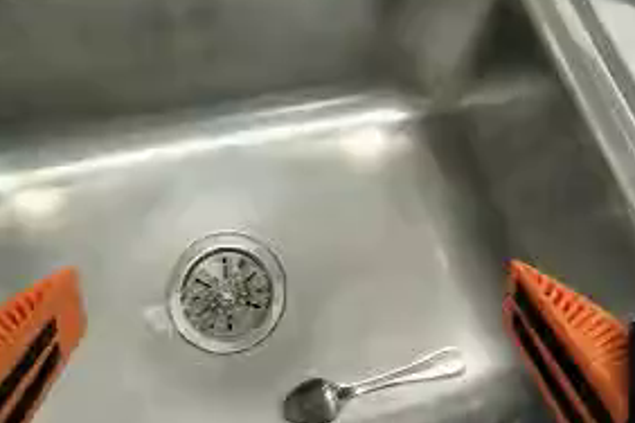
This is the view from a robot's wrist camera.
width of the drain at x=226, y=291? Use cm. 11.0 cm
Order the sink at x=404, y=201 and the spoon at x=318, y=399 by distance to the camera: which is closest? the spoon
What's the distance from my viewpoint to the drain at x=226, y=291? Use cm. 51.8 cm
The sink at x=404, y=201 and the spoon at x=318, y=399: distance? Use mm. 208 mm
